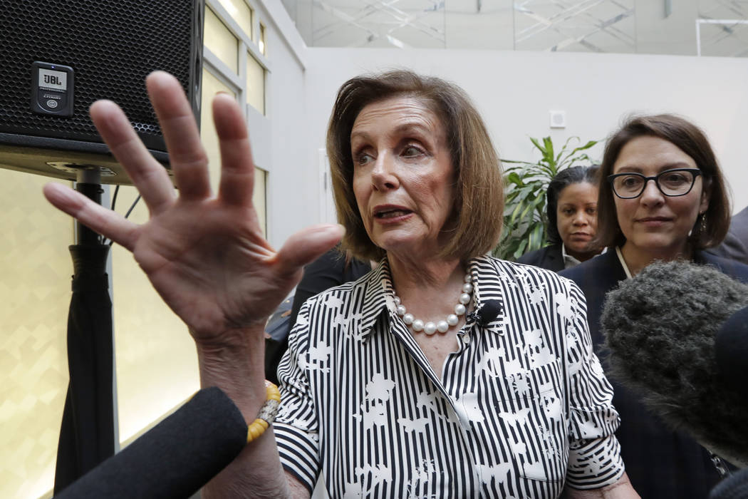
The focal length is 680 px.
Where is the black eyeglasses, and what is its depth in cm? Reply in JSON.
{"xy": [661, 181], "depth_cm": 95.7}
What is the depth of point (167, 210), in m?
0.515
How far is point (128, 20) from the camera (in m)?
0.700
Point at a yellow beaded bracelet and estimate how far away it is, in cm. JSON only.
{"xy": [265, 412], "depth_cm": 56.5}
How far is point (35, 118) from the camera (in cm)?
67.1
